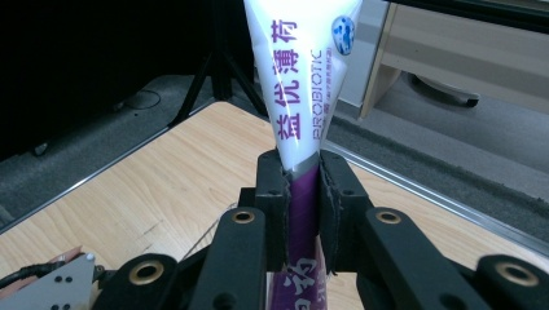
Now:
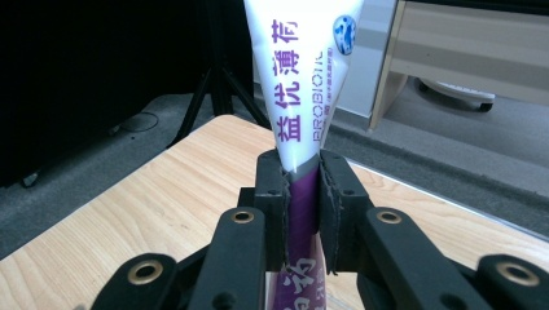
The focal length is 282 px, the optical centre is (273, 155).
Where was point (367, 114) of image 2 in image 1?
[358, 103]
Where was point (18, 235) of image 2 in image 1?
[31, 199]
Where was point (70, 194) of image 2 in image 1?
[77, 164]
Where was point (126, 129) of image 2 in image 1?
[129, 106]
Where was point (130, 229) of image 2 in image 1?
[142, 189]
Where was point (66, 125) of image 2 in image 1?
[74, 100]
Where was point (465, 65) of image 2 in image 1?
[449, 63]
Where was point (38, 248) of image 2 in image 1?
[73, 199]
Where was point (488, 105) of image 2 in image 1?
[474, 101]
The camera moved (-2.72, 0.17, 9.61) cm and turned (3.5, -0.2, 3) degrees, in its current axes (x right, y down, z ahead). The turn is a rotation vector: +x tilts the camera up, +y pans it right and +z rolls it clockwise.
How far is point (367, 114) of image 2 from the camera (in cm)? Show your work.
Match in image 1: (358, 103)
Lens distortion: small
Without the rotation = (358, 103) rotated by (-3.5, 0.2, -3) degrees = (356, 116)
Disparity in x = 356 - 367 = -11 px
Pixels from centre = 356 - 273 = 83 px
Depth = (focal length * move right - pixels from centre * move ahead) / disparity = (282 * (-2.72) - 83 * 9.61) / (-11) = (-767.04 - 797.63) / (-11) = -1564.67 / (-11) = 142.2 cm
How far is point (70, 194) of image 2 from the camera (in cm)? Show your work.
Match in image 1: (77, 164)
Lens distortion: small
Without the rotation = (77, 164) rotated by (-3.5, 0.2, -3) degrees = (79, 192)
Disparity in x = 79 - 70 = 9 px, too small to triangulate
Depth by eye ~ 124.1 cm
